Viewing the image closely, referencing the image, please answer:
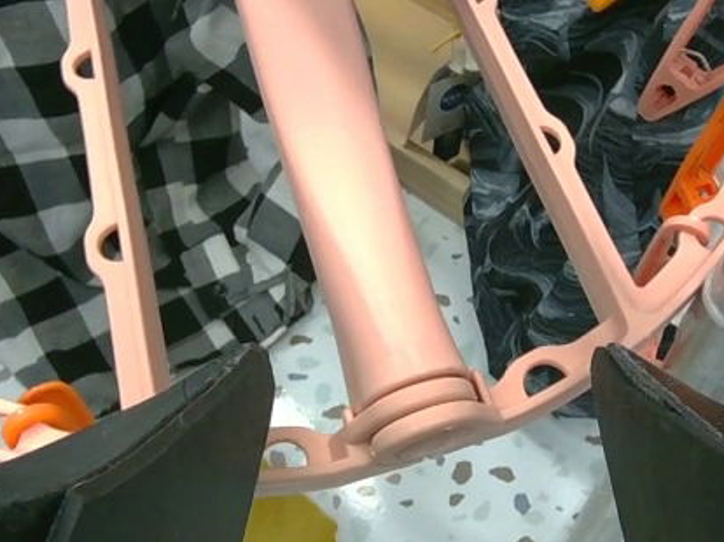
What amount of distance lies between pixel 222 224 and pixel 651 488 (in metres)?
0.55

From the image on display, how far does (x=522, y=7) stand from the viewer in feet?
1.28

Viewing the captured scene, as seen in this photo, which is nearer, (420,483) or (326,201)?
(326,201)

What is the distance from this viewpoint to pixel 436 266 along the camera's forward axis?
2.031 ft

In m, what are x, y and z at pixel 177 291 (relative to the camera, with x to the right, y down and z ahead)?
(-0.158, 0.018, 0.616)

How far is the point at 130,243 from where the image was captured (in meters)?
0.18

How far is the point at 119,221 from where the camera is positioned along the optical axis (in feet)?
0.61

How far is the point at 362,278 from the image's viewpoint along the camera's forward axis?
0.17 m

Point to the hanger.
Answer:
[308, 109]

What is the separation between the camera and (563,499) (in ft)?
1.63

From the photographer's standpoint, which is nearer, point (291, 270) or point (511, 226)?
point (511, 226)

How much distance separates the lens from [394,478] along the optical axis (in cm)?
52.0

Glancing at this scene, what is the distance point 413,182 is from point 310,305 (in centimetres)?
15.3

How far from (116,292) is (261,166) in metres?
0.50

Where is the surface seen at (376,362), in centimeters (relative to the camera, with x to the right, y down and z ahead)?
(0.4, 2.2, 16.3)

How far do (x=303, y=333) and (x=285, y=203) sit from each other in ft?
0.37

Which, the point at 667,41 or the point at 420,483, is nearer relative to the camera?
the point at 667,41

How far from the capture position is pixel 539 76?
16.06 inches
